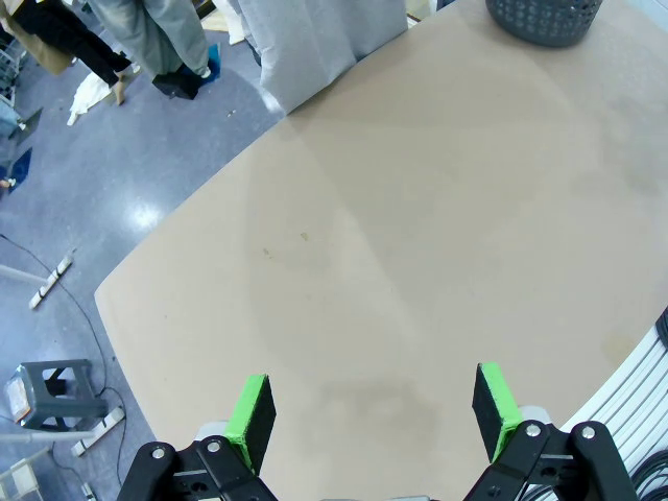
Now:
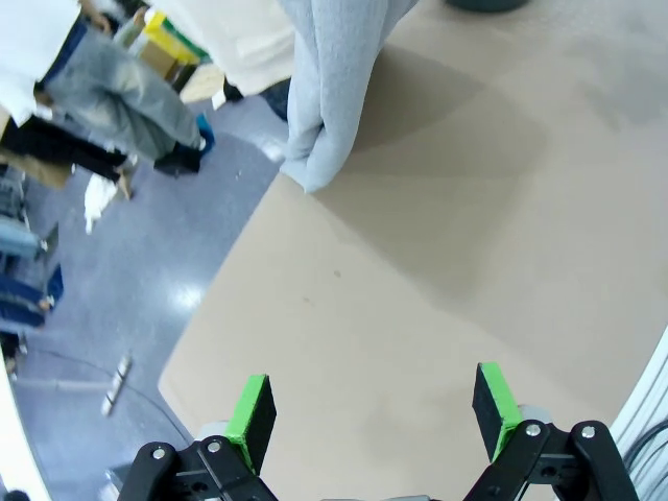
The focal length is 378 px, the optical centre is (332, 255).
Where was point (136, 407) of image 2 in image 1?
[63, 308]
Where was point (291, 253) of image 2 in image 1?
[264, 202]
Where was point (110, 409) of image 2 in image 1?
[37, 304]
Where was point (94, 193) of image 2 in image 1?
[87, 89]
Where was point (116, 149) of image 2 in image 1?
[122, 52]
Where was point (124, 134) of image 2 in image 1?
[135, 41]
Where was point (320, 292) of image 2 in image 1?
[280, 248]
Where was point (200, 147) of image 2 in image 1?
[204, 76]
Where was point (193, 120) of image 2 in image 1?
[206, 48]
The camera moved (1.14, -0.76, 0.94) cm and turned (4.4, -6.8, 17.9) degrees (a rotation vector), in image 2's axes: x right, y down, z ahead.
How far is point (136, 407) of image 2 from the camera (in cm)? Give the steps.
Same point in image 1: (63, 308)
Lens distortion: too large to triangulate
Depth by eye ≈ 181.5 cm
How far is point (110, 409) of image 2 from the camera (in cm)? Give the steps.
Same point in image 1: (37, 304)
Lens distortion: too large to triangulate
Depth by eye ≈ 191.3 cm
